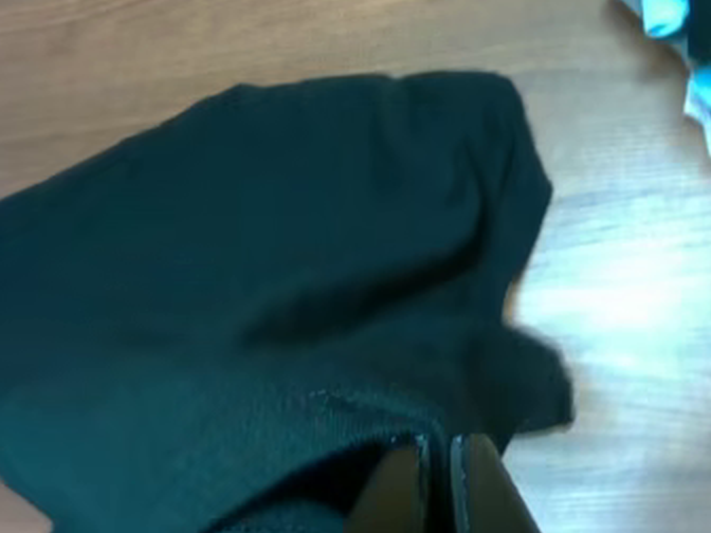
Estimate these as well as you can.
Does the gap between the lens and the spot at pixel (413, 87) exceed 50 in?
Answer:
No.
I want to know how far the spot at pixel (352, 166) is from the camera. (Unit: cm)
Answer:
Approximately 52.6 cm.
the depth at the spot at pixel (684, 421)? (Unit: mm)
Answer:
Roughly 439 mm from the viewpoint.
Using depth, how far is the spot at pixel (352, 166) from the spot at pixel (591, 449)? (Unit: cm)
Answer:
Around 26.7 cm, point to point.
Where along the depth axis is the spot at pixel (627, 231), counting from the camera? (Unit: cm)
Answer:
The camera is 47.2 cm from the spot at pixel (627, 231).
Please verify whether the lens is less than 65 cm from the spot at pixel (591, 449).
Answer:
Yes.
